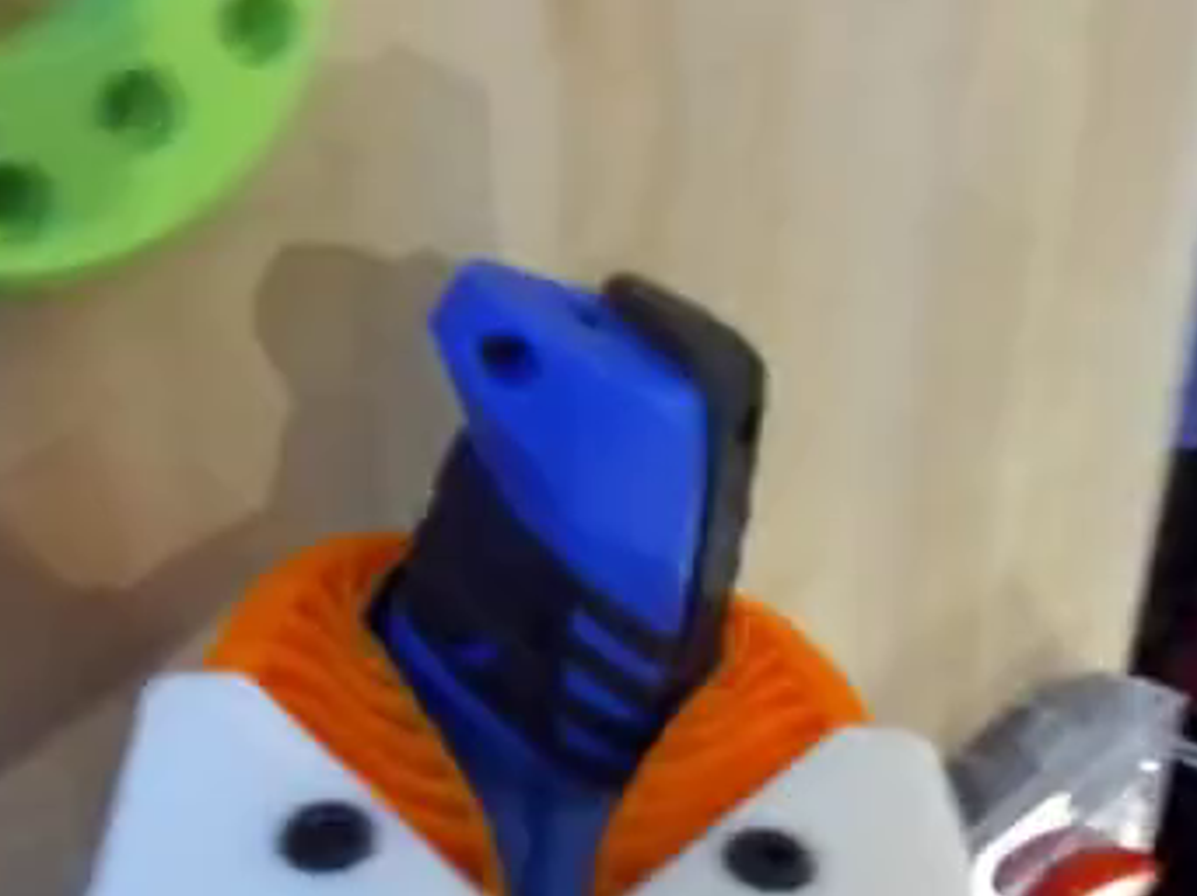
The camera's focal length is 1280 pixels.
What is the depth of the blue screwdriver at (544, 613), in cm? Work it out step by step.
Real size ≈ 4.7 cm
Opposite edges: (386, 581), (719, 650)
Apparent size = √((719 - 386)² + (650 - 581)²) = 340 px
Depth = focal length · real size / apparent size = 1280 · 4.7 / 340 = 17.7 cm
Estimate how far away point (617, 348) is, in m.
0.169
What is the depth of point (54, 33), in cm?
14.4
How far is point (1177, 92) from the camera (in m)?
0.395
